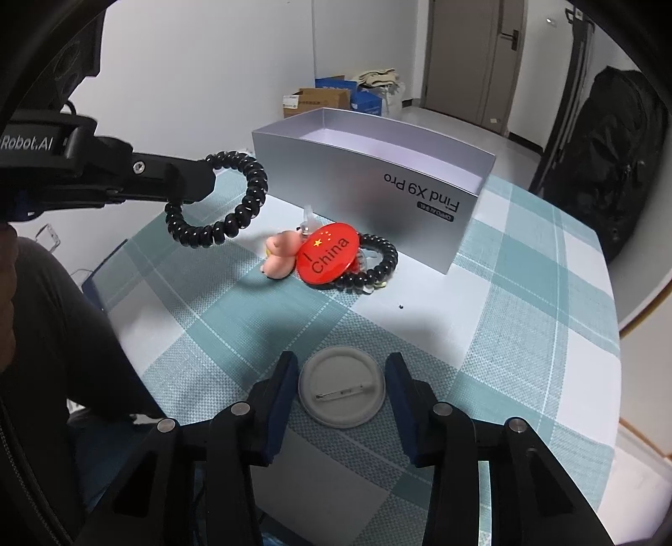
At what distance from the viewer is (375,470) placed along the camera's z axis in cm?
9.5

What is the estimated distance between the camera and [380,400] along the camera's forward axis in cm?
11.4

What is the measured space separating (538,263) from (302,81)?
1.31m

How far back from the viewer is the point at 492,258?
0.577 ft

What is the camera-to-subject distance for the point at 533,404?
0.352ft

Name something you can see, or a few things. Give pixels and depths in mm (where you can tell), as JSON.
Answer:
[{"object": "white pin badge", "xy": [341, 388], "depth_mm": 118}, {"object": "grey door", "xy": [457, 55]}]

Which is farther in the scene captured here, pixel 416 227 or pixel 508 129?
pixel 508 129

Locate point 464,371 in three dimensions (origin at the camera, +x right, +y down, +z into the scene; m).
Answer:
(0.065, 0.042, 0.124)

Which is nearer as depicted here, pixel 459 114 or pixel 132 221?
pixel 132 221

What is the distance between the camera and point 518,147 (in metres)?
1.54

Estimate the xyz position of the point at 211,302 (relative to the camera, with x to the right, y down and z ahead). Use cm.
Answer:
(-8.3, 0.7, 14.9)

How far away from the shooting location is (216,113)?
2.419 ft

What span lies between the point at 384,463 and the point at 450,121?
2.41 m

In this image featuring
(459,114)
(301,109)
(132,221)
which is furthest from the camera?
(459,114)

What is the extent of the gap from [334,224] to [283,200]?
0.277ft

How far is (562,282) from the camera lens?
161 millimetres

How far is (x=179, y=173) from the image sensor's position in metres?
0.08
